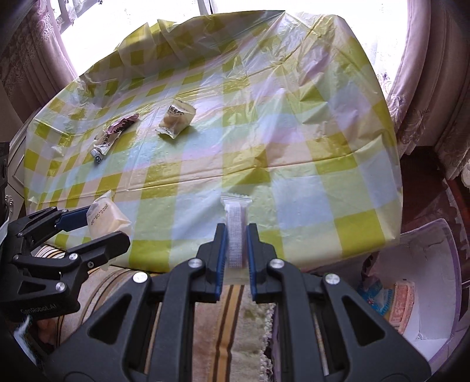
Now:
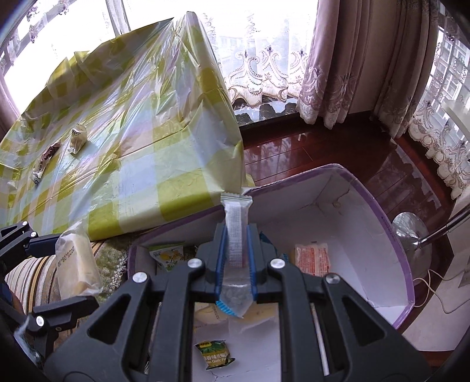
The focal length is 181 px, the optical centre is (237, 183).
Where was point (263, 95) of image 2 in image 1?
hidden
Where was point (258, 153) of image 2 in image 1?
hidden
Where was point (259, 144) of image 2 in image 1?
hidden
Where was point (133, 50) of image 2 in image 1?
[233, 33]
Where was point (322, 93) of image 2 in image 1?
[399, 123]
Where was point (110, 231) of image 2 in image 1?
hidden
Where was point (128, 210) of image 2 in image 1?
[299, 247]
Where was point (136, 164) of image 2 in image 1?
[297, 184]
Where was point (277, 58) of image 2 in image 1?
hidden
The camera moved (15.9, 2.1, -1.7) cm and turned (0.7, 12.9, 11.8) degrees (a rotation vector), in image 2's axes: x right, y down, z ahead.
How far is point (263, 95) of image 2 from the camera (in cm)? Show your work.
In image 1: hidden, so can't triangulate
Depth ≈ 104.6 cm
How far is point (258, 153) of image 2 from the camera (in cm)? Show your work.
In image 1: hidden, so can't triangulate
Depth ≈ 107.3 cm
